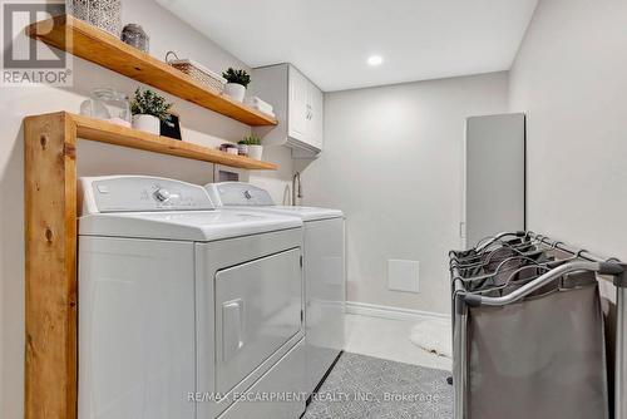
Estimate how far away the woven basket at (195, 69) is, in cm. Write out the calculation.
Endpoints: (165, 55), (224, 86)
Real size ≈ 39.4 cm
Apparent size = √((224 - 165)² + (86 - 55)²) = 67 px
Focal length ≈ 320 px
Depth = focal length · real size / apparent size = 320 · 39.4 / 67 = 188.2 cm
